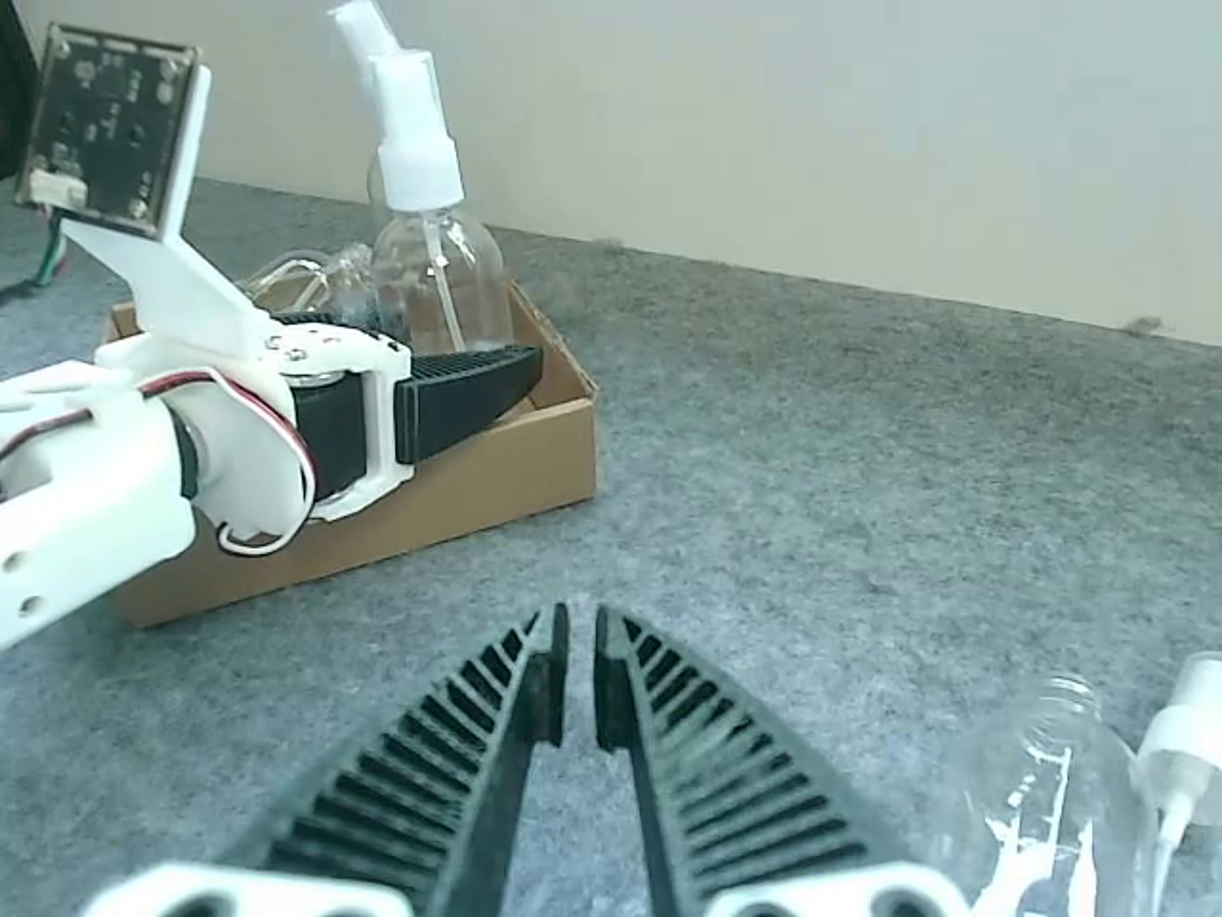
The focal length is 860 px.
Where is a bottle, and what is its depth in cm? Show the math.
Location: (1041, 816)
Edges: (942, 795), (1140, 795)
Size in the image = 1140 - 942 = 198 px
Actual size ~ 4.8 cm
Distance = focal length * actual size / size in the image = 860 * 4.8 / 198 = 20.8 cm
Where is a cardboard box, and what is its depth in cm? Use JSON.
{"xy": [527, 467], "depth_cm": 28.4}
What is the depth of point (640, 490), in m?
0.309
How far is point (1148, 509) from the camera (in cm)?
29.5
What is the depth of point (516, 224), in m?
0.511
